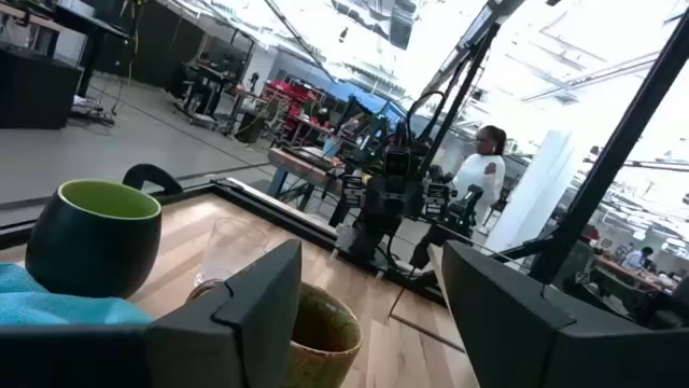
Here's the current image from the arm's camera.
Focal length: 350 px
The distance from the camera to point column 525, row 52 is 4.4 m.
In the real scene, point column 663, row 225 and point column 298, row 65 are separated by 5.2 m, point to point.
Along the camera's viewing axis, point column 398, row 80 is 5.2 m out.
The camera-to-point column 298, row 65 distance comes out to 5.4 m.
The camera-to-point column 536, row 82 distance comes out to 4.6 m.
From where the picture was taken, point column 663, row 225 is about 3.9 m away.
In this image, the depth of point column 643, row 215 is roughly 4.1 m.
